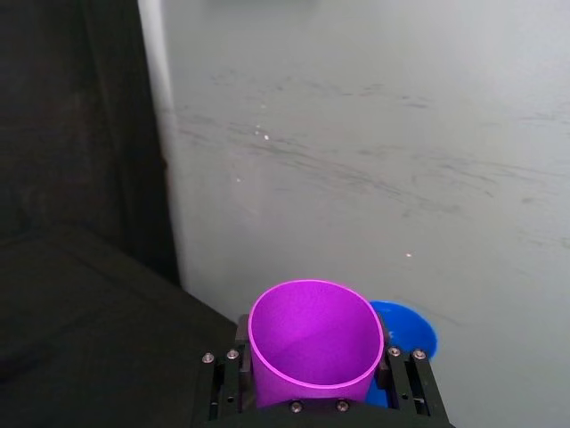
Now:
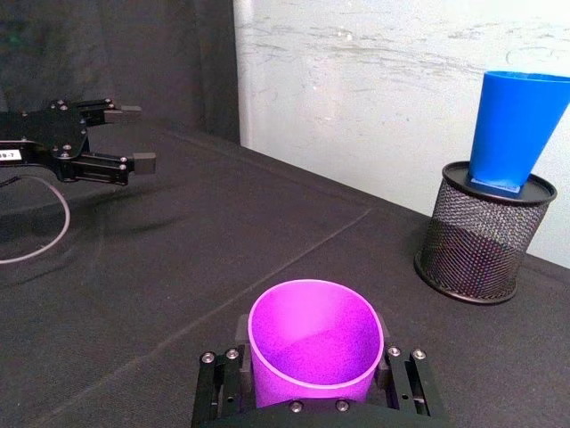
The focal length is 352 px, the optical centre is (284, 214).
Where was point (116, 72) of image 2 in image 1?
[11, 184]
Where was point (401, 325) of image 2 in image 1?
out of view
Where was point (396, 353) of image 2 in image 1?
on the gripper
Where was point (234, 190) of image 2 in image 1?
[122, 360]
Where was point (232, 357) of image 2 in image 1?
on the gripper
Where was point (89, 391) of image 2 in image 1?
out of view
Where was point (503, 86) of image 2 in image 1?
hidden
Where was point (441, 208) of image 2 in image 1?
out of view
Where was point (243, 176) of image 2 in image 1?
[139, 330]
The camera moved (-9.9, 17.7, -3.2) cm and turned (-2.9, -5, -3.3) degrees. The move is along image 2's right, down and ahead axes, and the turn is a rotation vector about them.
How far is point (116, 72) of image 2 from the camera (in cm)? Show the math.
In image 1: (11, 184)
Lens distortion: small
Corrected for the turn = (11, 184) rotated by (2.9, 5, 3.3) degrees = (58, 154)
Parallax in y = 154 − 72 = 82 px
Pixels from centre = 154 − 214 = -60 px
Depth = (focal length × move down − pixels from centre × move ahead) ÷ parallax = (352 × 17.7 − (-60) × (-3.2)) ÷ 82 = (6230.4 − 192) ÷ 82 = 6038.4 ÷ 82 = 73.6 cm
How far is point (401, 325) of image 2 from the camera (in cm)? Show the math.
In image 1: out of view, so can't triangulate
Depth ≈ 27.1 cm
